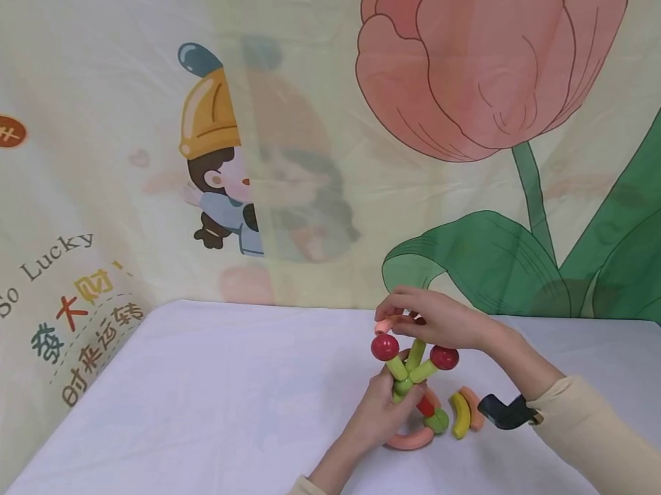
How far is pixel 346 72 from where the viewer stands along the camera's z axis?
0.399 m

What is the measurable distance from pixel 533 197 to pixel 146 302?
76.2cm

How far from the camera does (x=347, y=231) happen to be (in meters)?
0.562

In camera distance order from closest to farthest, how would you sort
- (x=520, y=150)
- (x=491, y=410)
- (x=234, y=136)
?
(x=491, y=410), (x=520, y=150), (x=234, y=136)

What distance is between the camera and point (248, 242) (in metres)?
0.616

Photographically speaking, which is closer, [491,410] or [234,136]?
[491,410]

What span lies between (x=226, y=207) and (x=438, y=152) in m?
0.344

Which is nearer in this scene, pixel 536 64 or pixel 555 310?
pixel 536 64

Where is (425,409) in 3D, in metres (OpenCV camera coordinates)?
(0.133, 0.251, 0.466)

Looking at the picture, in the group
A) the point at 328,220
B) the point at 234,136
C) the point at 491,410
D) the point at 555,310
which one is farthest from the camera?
the point at 555,310

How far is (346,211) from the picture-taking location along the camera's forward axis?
534mm

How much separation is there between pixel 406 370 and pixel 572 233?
0.375 m

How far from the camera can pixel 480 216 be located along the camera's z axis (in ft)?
1.694

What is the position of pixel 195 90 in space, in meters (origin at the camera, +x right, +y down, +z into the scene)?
(-0.173, -0.225, 0.461)

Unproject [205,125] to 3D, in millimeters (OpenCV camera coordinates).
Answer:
(-170, -186, 488)

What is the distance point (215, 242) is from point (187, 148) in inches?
7.21

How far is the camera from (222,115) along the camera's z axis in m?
0.476

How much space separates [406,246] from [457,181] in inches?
5.88

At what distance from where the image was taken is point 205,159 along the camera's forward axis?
52.3cm

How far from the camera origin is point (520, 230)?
0.527m

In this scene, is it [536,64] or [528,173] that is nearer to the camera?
[536,64]

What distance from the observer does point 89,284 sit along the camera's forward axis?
2.237 ft

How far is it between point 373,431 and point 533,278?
0.415m
